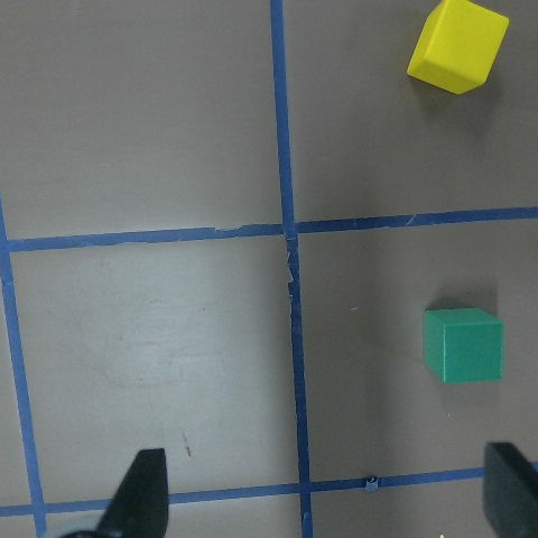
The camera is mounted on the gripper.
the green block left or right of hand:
Right
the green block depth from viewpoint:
41 cm
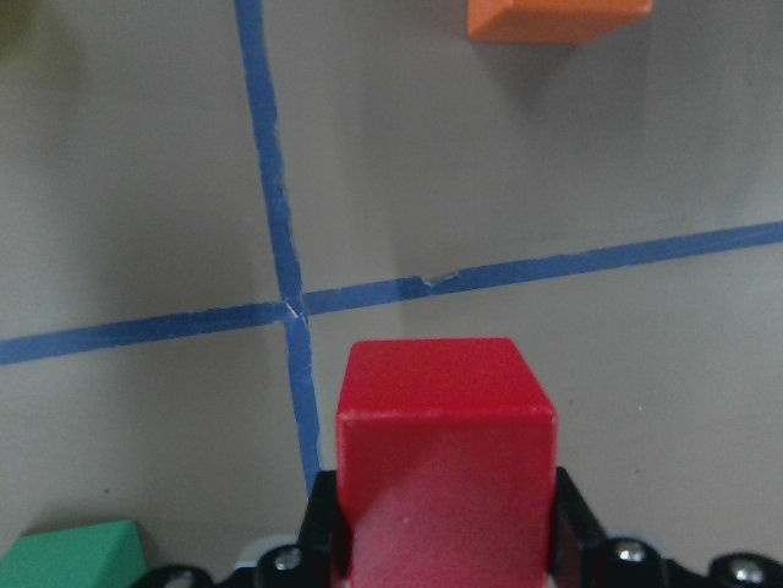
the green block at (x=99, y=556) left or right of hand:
Left
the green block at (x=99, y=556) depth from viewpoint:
20 cm
